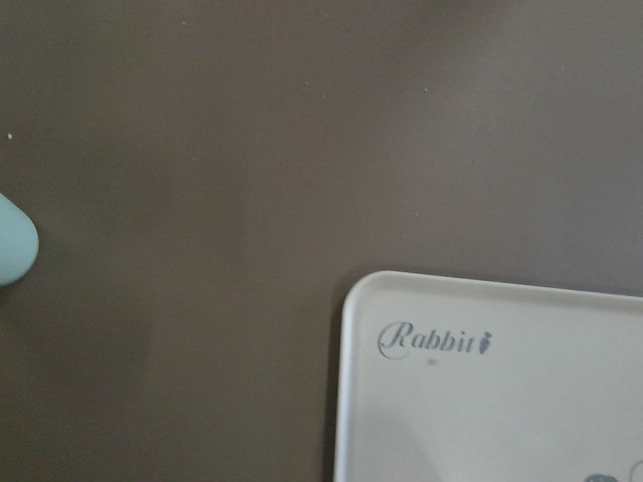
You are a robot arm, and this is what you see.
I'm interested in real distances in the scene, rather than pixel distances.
Euclidean the point at (57, 318)–the point at (572, 88) = 18 inches
Euclidean the point at (447, 467)–the point at (39, 275) = 13 inches
Euclidean the point at (516, 406)–the point at (260, 432) = 7 inches
